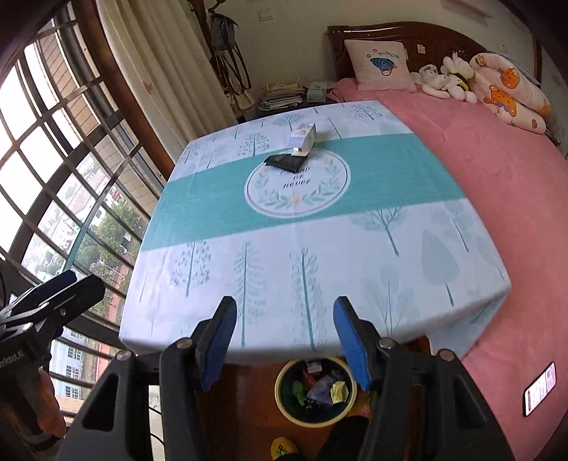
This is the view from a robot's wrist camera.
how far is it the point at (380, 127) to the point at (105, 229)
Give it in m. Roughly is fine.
0.90 metres

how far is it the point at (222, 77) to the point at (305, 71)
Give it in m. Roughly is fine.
0.61 metres

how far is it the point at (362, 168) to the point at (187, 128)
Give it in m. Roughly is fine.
0.69 metres

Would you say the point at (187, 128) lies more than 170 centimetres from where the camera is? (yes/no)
no

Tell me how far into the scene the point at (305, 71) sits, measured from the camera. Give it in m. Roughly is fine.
1.13 metres

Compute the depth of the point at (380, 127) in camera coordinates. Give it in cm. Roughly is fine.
45 centimetres

